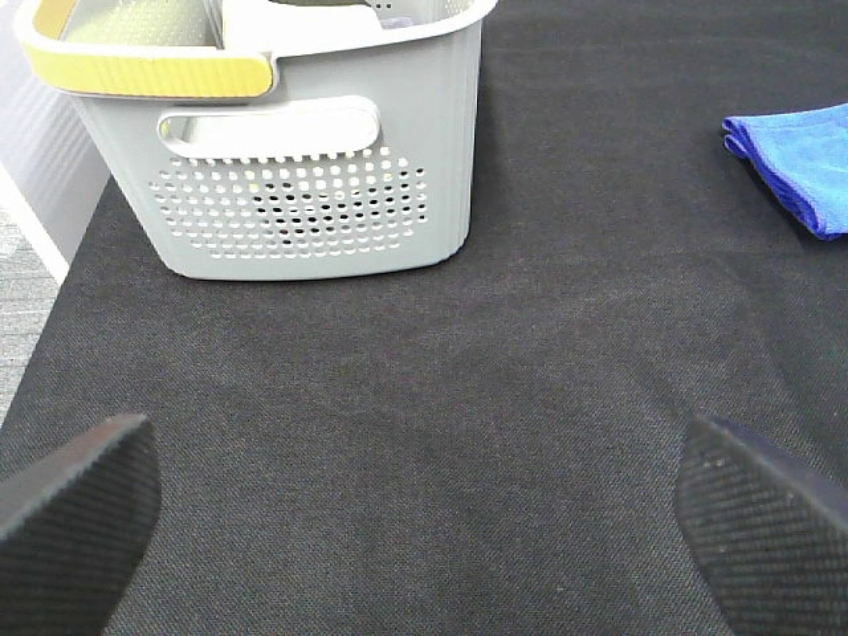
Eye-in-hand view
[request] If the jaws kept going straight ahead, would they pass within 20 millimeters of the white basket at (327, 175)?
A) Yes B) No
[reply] B
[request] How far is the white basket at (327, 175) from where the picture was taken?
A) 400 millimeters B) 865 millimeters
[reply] A
